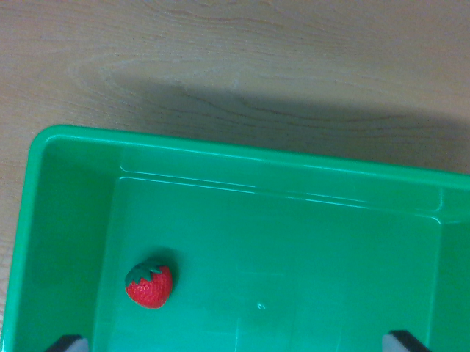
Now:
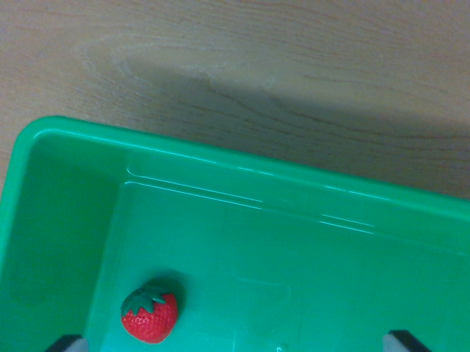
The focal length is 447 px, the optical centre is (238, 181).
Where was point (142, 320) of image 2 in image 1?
[143, 287]
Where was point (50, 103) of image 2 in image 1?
[51, 116]
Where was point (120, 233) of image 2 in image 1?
[119, 221]
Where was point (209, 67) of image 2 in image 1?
[182, 75]
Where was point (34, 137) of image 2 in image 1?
[45, 143]
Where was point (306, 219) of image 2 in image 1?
[273, 196]
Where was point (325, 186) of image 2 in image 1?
[275, 162]
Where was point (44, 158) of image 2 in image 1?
[53, 159]
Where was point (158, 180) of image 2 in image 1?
[148, 173]
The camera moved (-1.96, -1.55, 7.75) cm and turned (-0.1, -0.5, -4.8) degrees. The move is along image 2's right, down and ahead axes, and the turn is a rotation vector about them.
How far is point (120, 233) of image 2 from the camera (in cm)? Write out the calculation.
In image 1: (119, 221)
Lens distortion: small
Corrected for the turn = (119, 221) rotated by (0.1, 0.5, 4.8) degrees = (120, 210)
Disparity in y = 210 − 233 = -23 px
Pixels from centre = 210 − 181 = 29 px
Depth = (focal length × move down − pixels from centre × move ahead) / disparity = (447 × (-1.55) − 29 × 7.75) / (-23) = (-692.85 − 224.75) / (-23) = -917.6 / (-23) = 39.9 cm
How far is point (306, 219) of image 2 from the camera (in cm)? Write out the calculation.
In image 1: (273, 196)
Lens distortion: small
Corrected for the turn = (273, 196) rotated by (0.1, 0.5, 4.8) degrees = (276, 198)
Disparity in x = 276 − 306 = -30 px
Pixels from centre = 276 − 238 = 38 px
Depth = (focal length × move right − pixels from centre × move ahead) / disparity = (447 × (-1.96) − 38 × 7.75) / (-30) = (-876.12 − 294.5) / (-30) = -1170.62 / (-30) = 39.0 cm
